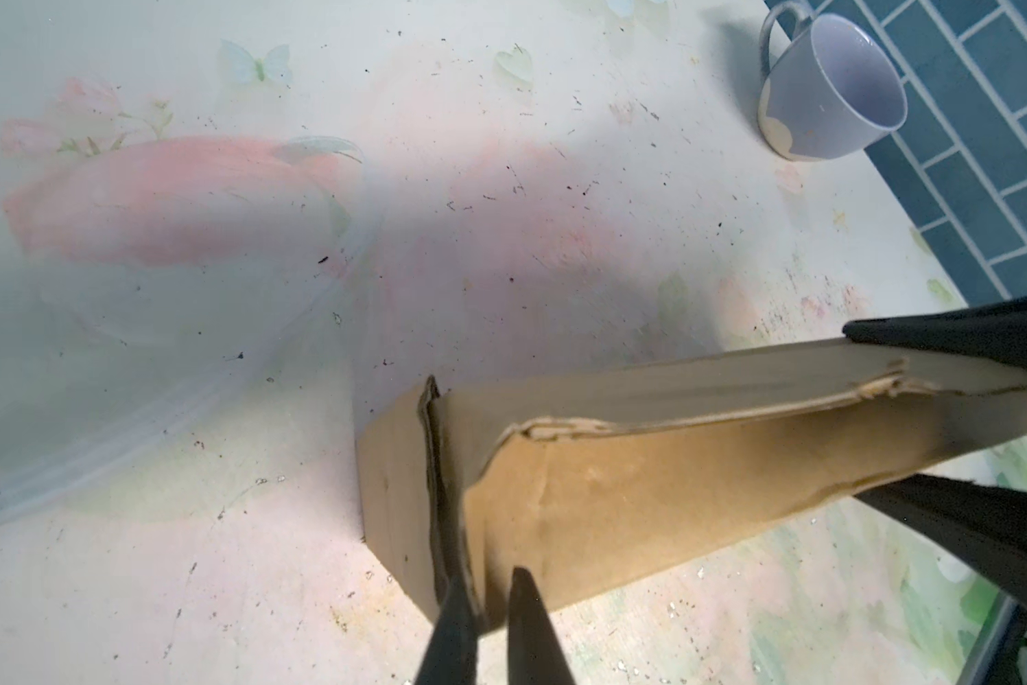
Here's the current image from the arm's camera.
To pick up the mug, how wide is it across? 0.126 meters wide.
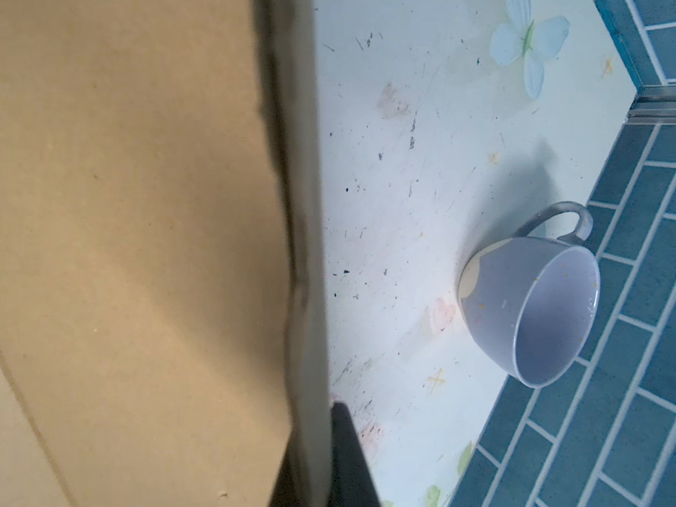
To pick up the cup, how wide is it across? 0.124 meters wide.
